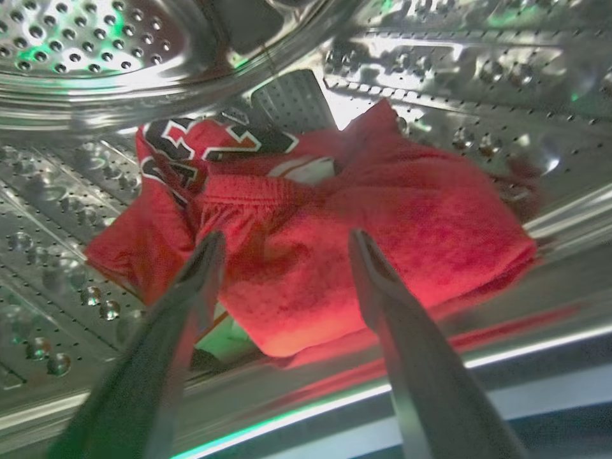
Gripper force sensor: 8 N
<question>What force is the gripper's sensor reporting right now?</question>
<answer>8 N</answer>
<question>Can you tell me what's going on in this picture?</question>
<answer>A gripper with two dark fingers is reaching toward a bundle of mostly red fabric lying inside a shiny, perforated metal drum.</answer>
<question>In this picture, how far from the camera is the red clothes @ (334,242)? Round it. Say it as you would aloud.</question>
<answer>thirteen centimetres</answer>
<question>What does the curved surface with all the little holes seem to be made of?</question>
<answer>Shiny metal</answer>
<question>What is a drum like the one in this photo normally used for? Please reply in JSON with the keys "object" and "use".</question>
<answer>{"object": "perforated metal drum", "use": "tumbling laundry in a washing machine or dryer"}</answer>
